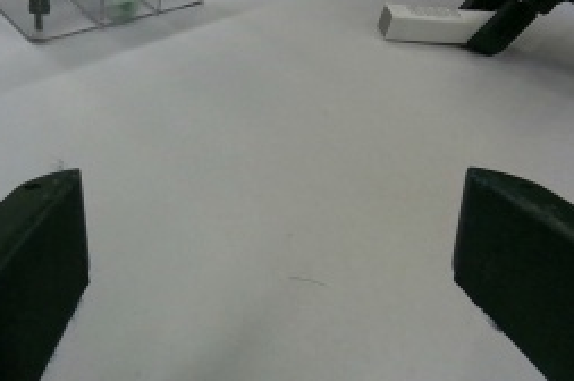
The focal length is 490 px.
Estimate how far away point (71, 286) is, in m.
0.088
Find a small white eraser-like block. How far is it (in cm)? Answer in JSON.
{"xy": [411, 23], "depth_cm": 33.8}
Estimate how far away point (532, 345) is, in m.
0.080
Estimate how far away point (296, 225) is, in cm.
20.6
